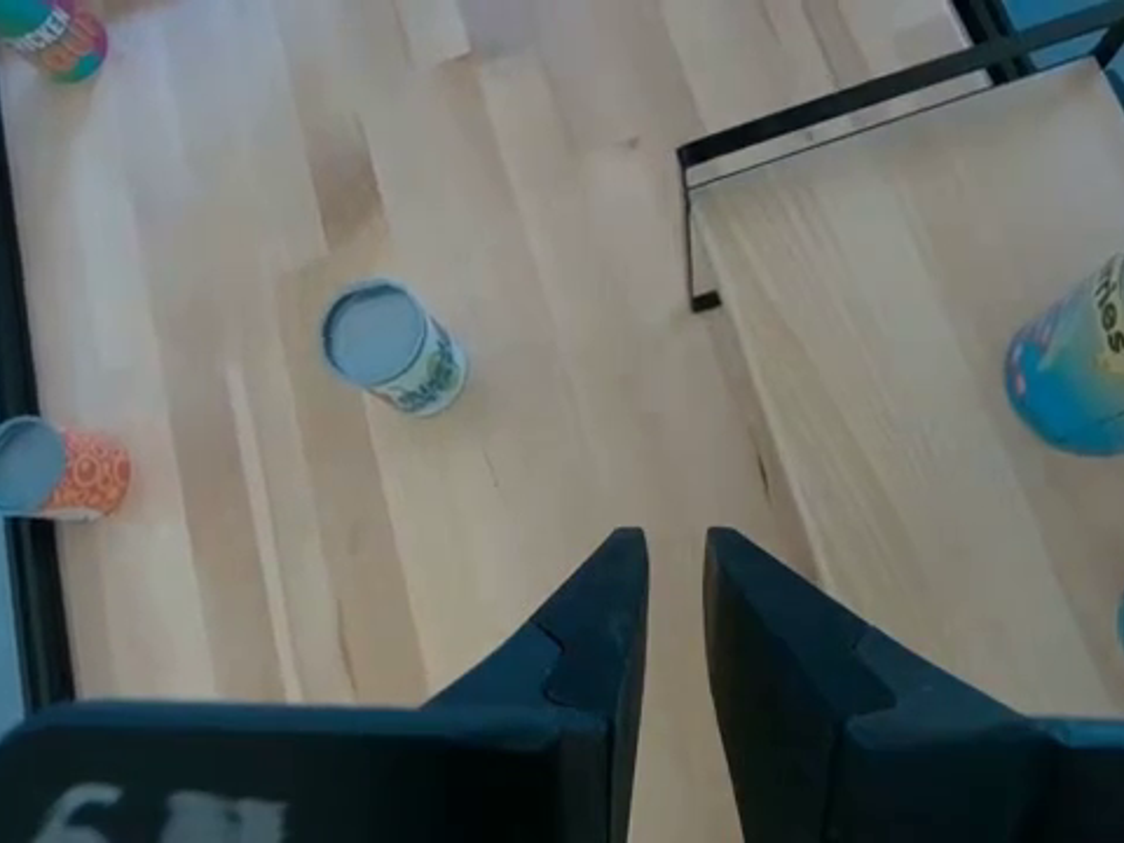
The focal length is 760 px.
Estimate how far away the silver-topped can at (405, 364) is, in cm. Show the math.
Real size ≈ 9.7 cm
Endpoints: (338, 297), (448, 407)
Size in pixels = √((448 − 338)² + (407 − 297)²) = 156 px
Depth = focal length × real size ÷ size in pixels = 760 × 9.7 ÷ 156 = 47.3 cm
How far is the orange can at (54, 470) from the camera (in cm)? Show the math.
Real size ≈ 5.8 cm
Endpoints: (50, 519), (58, 430)
Size in pixels = √((58 − 50)² + (519 − 430)²) = 89 px
Depth = focal length × real size ÷ size in pixels = 760 × 5.8 ÷ 89 = 49.5 cm
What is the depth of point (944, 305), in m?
0.33
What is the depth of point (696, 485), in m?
0.48
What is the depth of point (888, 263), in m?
0.34
